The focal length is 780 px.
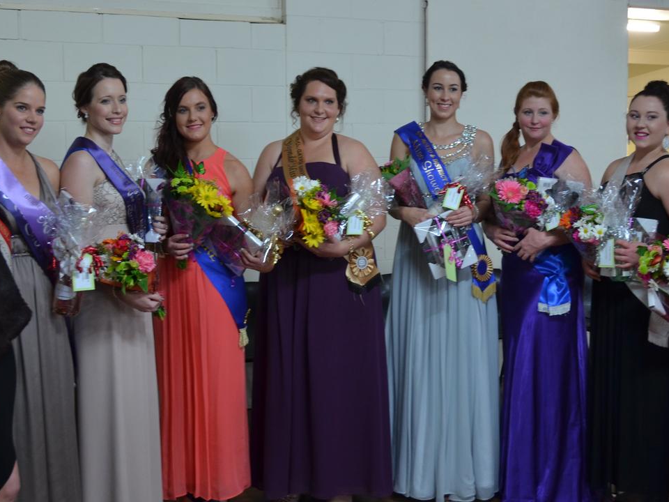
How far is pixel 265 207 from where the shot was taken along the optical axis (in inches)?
105

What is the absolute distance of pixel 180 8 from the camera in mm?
4428

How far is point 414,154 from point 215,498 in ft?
4.81

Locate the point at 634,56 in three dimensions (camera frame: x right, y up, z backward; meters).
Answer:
(3.48, 2.26, -9.09)

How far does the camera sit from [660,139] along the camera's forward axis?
2.76 meters

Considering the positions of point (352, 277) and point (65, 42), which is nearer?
point (352, 277)

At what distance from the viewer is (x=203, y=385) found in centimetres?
275

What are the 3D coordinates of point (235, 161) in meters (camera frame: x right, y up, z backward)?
(-0.37, 0.33, -2.86)

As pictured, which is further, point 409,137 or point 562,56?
point 562,56

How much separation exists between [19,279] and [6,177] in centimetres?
32

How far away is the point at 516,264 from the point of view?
2.97 meters

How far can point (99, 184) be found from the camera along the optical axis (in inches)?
99.4

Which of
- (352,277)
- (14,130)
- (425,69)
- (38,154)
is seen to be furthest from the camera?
(425,69)

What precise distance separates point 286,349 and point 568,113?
328cm

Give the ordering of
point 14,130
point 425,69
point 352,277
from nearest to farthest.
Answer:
point 14,130 → point 352,277 → point 425,69

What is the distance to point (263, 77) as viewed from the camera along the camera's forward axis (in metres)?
4.55

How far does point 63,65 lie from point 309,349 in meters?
2.34

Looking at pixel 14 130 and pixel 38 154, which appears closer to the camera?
pixel 14 130

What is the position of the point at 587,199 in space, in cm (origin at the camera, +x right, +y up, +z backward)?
(87, 18, -269)

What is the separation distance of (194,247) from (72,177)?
18.8 inches

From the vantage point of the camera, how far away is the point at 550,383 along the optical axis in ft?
9.46

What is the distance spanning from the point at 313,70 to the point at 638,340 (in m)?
1.51

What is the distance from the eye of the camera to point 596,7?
5.28 m
